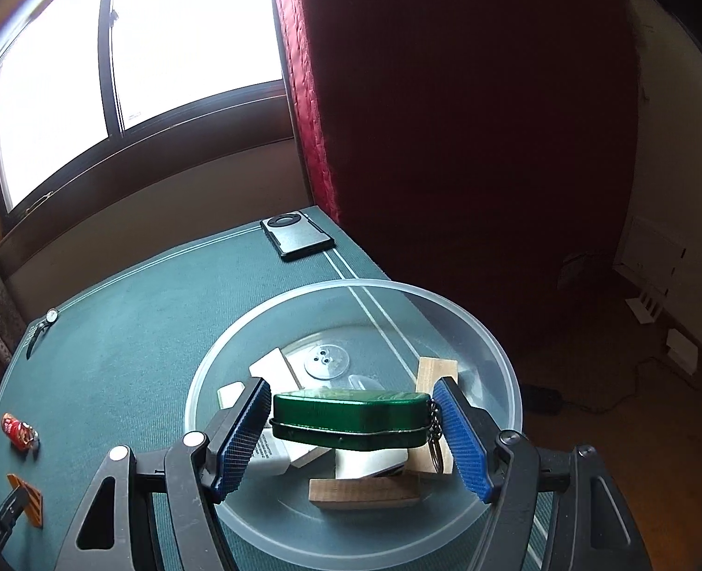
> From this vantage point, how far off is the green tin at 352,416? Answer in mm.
around 94mm
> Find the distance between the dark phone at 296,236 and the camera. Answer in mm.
around 413mm
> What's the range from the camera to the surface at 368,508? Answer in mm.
around 131mm
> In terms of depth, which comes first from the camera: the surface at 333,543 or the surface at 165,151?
the surface at 333,543
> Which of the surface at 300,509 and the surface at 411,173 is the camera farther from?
the surface at 411,173
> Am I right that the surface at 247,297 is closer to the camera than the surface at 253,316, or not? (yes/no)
no
